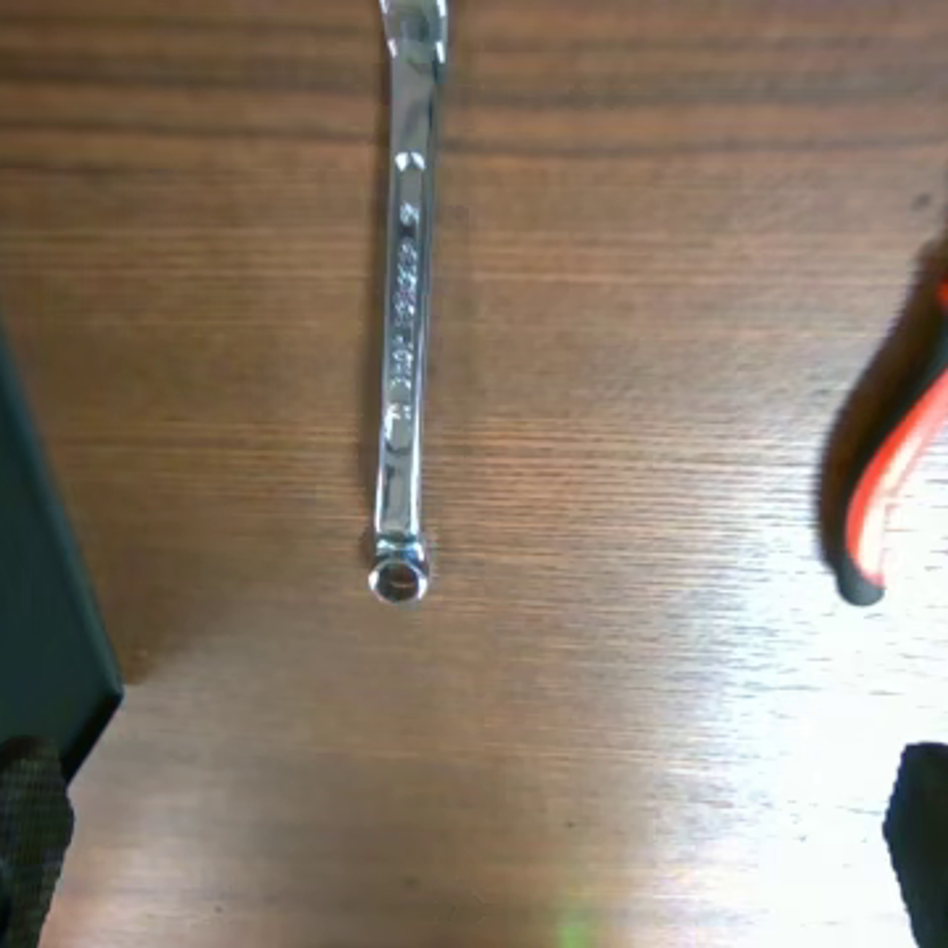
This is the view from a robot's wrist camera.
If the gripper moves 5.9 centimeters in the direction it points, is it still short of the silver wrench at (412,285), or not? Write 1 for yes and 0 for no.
1
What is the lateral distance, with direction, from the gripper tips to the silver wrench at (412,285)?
Left: 0.6 inches
